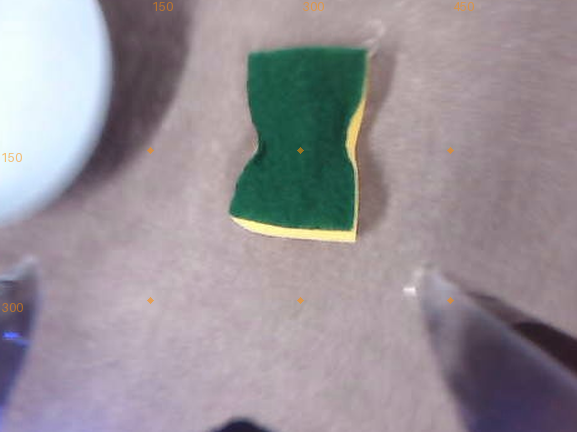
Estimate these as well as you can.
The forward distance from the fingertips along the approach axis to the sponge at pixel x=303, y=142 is 168 mm.
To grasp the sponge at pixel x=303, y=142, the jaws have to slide right.
